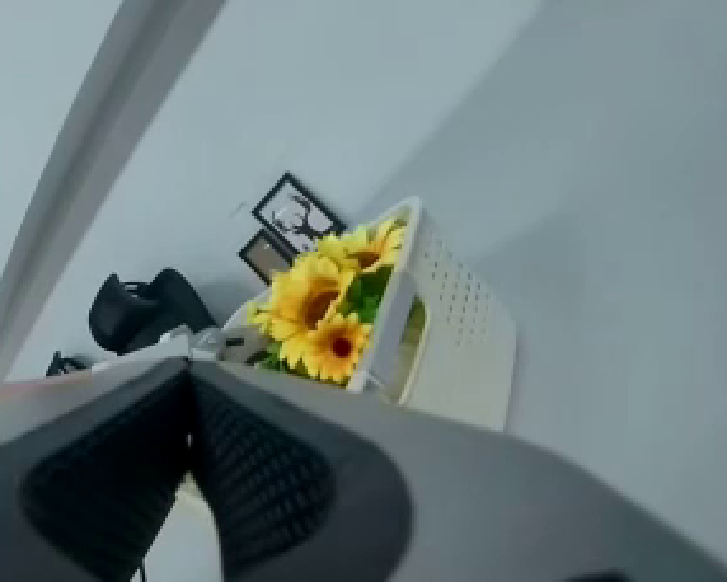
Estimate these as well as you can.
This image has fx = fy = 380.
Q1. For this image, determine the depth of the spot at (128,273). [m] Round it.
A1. That's 1.05 m.

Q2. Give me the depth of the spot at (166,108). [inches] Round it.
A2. It's roughly 30 in from the lens.

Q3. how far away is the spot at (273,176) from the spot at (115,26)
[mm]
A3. Just about 511 mm.

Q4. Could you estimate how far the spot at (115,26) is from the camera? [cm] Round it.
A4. The spot at (115,26) sits about 55 cm away.

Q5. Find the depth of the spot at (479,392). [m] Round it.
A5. About 0.28 m.

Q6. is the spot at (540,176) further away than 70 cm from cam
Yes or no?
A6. No

